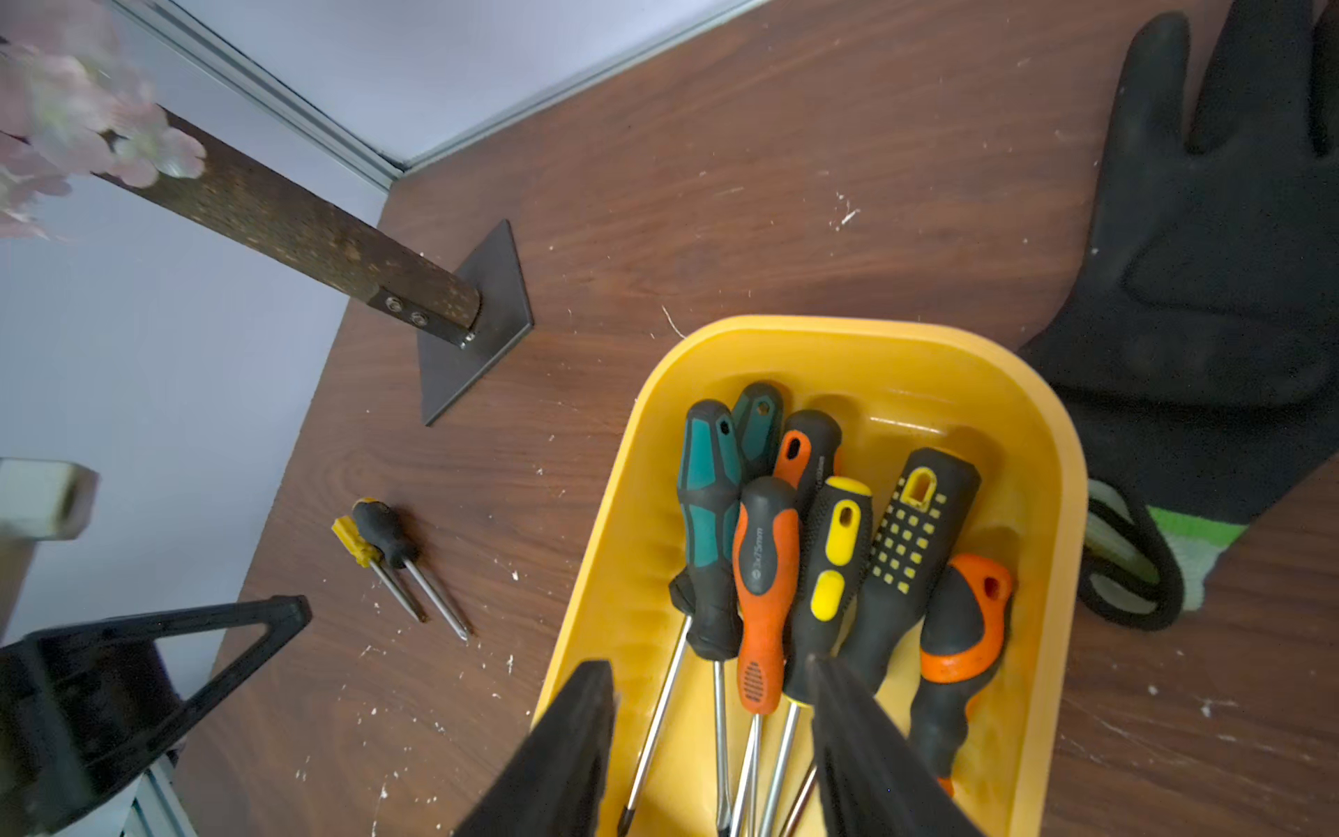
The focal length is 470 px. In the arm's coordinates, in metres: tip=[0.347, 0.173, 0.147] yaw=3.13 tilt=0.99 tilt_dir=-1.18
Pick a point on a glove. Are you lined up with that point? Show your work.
Glove: at (1216, 254)
Where the gripper would land if it went straight down: (864, 666)
Gap right in the picture ~ 0.144 m
Gap up in the picture ~ 0.128 m
Picture right, in the arm's axes = (cos(yaw), sin(yaw)) = (cos(3.13), sin(3.13)) = (-1.000, 0.012)
Picture up, in the arm's axes = (-sin(yaw), cos(yaw)) = (-0.012, -1.000)
Move = gap right * picture right + gap up * picture up = 0.144 * (-1.000, 0.012) + 0.128 * (-0.012, -1.000) = (-0.146, -0.126) m
Target = tip + move = (0.347, 0.173) + (-0.146, -0.126) = (0.201, 0.047) m
Length of the move = sqrt((-0.146)**2 + (-0.126)**2) = 0.193 m
Lined up (within 0.02 m)? 0.193 >= 0.02, so no
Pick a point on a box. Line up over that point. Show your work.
Box: at (869, 332)
Where the gripper would land if it went straight down: (864, 666)
Gap right in the picture ~ 0.032 m
Gap up in the picture ~ 0.104 m
Picture right, in the arm's axes = (cos(yaw), sin(yaw)) = (cos(3.13), sin(3.13)) = (-1.000, 0.012)
Picture up, in the arm's axes = (-sin(yaw), cos(yaw)) = (-0.012, -1.000)
Move = gap right * picture right + gap up * picture up = 0.032 * (-1.000, 0.012) + 0.104 * (-0.012, -1.000) = (-0.033, -0.104) m
Target = tip + move = (0.347, 0.173) + (-0.033, -0.104) = (0.314, 0.069) m
Length of the move = sqrt((-0.033)**2 + (-0.104)**2) = 0.109 m
Already lined up (within 0.02 m)? 0.109 >= 0.02, so no
